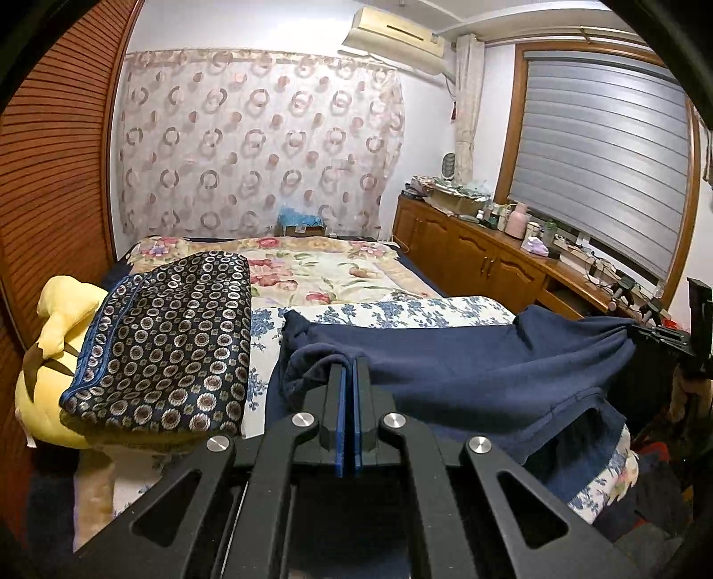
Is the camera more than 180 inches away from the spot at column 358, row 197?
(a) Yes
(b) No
b
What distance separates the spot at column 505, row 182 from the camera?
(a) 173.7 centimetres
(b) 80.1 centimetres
a
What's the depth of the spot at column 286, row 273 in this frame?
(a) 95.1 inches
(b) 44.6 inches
b
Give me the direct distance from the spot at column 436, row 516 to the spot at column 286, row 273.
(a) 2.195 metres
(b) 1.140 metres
b
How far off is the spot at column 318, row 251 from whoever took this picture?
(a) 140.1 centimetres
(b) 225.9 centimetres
a
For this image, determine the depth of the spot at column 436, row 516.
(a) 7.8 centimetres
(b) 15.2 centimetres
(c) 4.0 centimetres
c
